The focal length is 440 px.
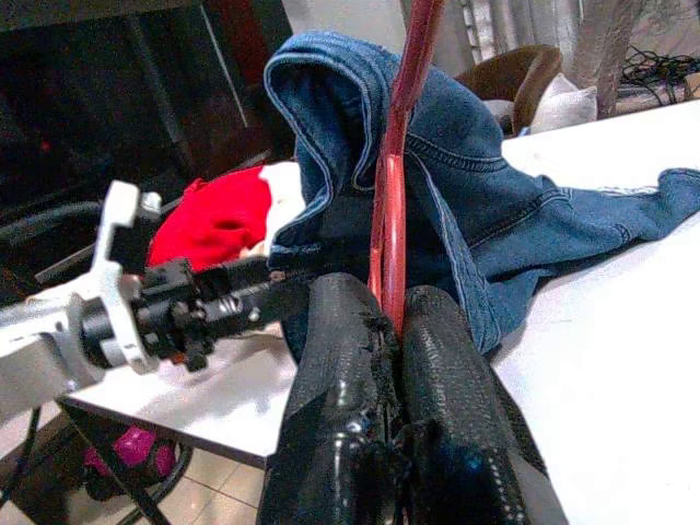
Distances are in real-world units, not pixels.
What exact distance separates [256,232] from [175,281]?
0.203m

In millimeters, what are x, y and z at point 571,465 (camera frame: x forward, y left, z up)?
(219, -109, -102)

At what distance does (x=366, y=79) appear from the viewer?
178 mm

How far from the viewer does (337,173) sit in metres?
0.206

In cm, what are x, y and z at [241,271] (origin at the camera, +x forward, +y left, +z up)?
(31.6, 7.8, -0.9)

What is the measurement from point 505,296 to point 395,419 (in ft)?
0.923

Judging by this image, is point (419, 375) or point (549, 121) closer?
point (419, 375)

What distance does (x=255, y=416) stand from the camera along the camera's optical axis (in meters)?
0.320

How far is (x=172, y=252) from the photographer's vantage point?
45.3cm

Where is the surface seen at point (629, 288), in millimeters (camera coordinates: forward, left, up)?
(318, -200, -21)

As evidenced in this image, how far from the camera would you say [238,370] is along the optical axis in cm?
38.2

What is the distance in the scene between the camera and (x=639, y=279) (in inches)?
12.72

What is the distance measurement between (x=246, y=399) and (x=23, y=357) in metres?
0.149

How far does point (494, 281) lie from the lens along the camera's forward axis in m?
0.342

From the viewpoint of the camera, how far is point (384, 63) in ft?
0.617

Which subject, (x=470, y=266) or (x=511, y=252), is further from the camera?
(x=511, y=252)

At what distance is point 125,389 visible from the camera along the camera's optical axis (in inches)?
16.66

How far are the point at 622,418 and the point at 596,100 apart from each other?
1202 mm

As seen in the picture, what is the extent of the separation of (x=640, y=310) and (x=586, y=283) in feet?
0.153

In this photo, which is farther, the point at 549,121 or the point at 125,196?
the point at 549,121

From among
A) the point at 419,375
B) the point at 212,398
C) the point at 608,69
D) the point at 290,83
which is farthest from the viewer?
the point at 608,69

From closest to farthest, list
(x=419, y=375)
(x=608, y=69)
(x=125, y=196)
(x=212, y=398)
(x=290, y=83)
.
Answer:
(x=419, y=375) < (x=290, y=83) < (x=125, y=196) < (x=212, y=398) < (x=608, y=69)

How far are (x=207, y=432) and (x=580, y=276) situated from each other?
0.307 metres
